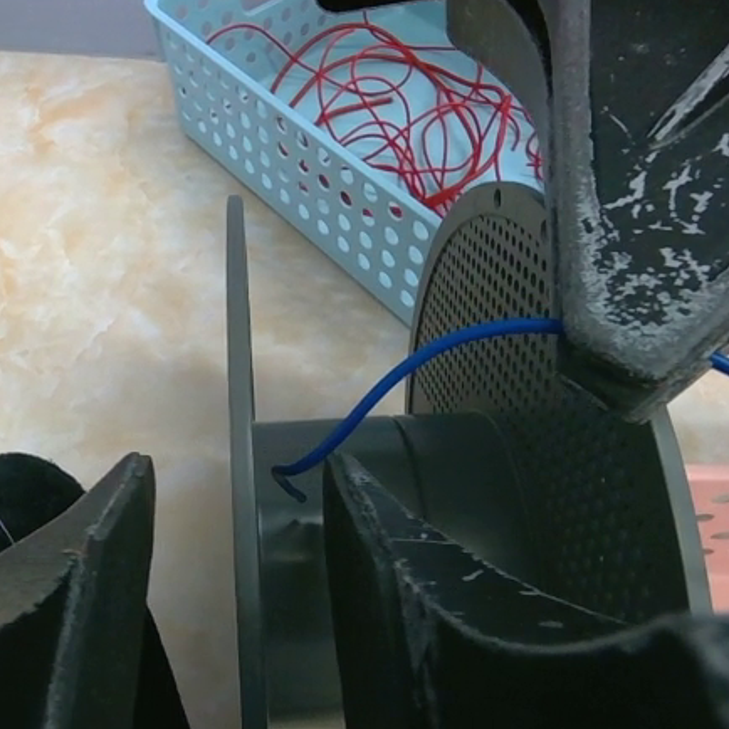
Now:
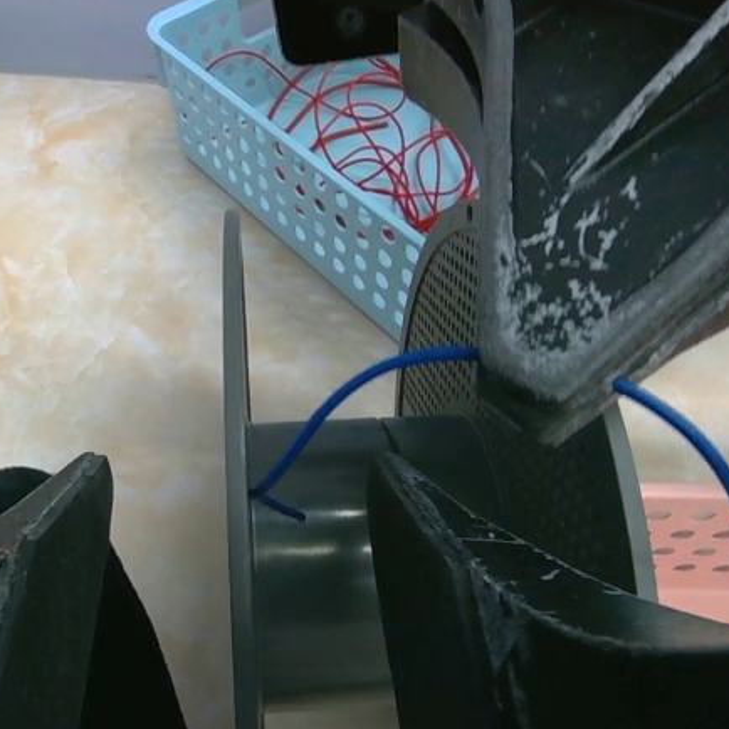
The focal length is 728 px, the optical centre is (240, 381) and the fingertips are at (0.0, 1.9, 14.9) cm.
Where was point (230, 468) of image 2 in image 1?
[235, 452]
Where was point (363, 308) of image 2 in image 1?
[369, 287]
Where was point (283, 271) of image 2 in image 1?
[285, 250]
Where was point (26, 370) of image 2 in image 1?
[23, 353]
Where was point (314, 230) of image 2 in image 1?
[318, 208]
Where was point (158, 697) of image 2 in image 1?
[164, 688]
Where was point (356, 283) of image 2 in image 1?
[361, 261]
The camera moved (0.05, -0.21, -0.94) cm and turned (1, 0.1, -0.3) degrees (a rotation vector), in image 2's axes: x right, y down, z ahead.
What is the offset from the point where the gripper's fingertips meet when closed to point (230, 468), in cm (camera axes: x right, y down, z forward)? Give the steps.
In image 1: (235, 452)
Lens distortion: small
With the camera's turn undone = (235, 452) rotated by (-1, -0.1, 0.3) degrees = (233, 465)
Disparity in x = 233 - 230 = 3 px, too small to triangulate
Estimated depth ≈ 14.7 cm
Right of the camera = (x - centre x) · depth / focal length = (230 - 240) · 14.7 / 728 = -0.2 cm
Down from the camera = (y - centre y) · depth / focal length = (468 - 381) · 14.7 / 728 = 1.8 cm
From the fingertips = (right, down, depth) - fingertips = (-0.2, 1.8, 14.7) - (0.0, 1.9, 14.9) = (-0.2, -0.1, -0.2) cm
Would closing now pinch that exact spot? yes
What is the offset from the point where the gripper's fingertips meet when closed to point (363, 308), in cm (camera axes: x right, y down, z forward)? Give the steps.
In image 1: (369, 287)
Lens distortion: small
With the camera's turn undone = (369, 287) rotated by (-1, -0.1, 0.3) degrees = (368, 301)
Disparity in y = 301 - 308 = -7 px, too small to triangulate
Estimated depth ≈ 37.8 cm
Right of the camera = (x - centre x) · depth / focal length = (363 - 240) · 37.8 / 728 = 6.4 cm
Down from the camera = (y - centre y) · depth / focal length = (308 - 381) · 37.8 / 728 = -3.8 cm
From the fingertips = (right, down, depth) - fingertips = (6.4, -3.8, 37.8) - (0.0, 1.9, 14.9) = (6.4, -5.7, 22.9) cm
Would closing now pinch that exact spot? no
